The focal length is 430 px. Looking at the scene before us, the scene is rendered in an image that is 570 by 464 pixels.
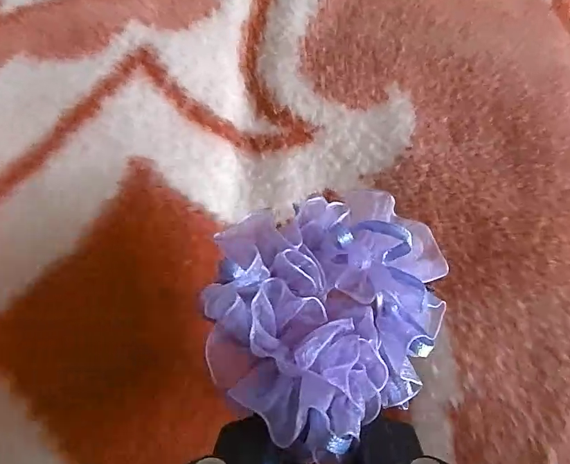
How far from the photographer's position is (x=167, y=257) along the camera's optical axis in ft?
0.53

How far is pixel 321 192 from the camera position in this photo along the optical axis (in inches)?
7.75

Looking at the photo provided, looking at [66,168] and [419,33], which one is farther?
[419,33]

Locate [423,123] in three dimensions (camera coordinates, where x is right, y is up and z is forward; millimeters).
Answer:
(74, 60, 220)

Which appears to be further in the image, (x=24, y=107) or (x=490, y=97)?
(x=490, y=97)

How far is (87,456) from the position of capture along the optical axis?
115mm

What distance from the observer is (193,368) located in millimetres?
142

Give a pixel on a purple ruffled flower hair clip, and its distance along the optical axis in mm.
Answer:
(326, 315), 96 mm

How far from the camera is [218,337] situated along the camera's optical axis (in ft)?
0.32

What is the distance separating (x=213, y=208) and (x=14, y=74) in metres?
0.14

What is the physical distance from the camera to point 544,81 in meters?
0.25

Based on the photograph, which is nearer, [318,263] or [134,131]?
[318,263]

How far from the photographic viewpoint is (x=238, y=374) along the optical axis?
0.298 ft

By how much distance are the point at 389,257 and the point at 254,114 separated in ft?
0.44

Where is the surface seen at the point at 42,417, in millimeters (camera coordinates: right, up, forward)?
(-83, -59, 117)

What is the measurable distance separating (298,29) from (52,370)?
227mm

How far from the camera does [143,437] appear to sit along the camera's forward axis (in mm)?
125

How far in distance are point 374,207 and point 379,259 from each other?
0.02 m
